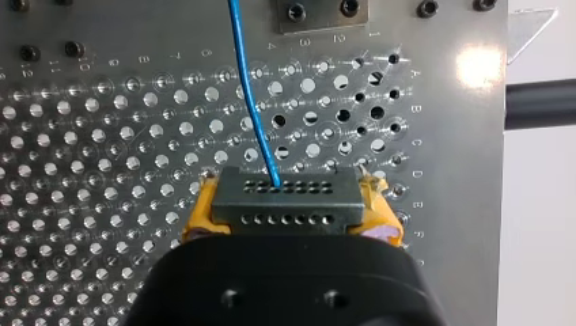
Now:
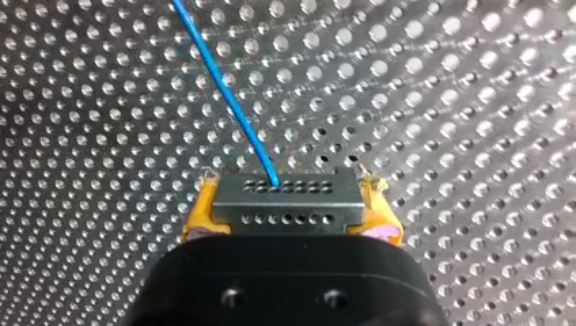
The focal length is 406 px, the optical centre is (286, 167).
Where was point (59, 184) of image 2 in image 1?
out of view
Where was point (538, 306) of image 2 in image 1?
out of view
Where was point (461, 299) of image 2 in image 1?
out of view
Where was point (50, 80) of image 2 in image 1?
out of view
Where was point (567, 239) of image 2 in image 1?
out of view
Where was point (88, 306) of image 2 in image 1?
out of view
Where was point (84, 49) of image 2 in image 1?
out of view
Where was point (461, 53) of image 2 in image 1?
[115, 292]
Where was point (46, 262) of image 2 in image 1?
out of view
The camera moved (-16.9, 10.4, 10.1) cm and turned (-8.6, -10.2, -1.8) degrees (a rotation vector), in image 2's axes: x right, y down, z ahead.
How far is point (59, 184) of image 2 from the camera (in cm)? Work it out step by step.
Match in image 1: out of view, so can't triangulate
Depth by eye ≈ 36.7 cm
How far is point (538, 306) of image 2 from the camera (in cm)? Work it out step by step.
Match in image 1: out of view, so can't triangulate
Depth by eye ≈ 27.5 cm
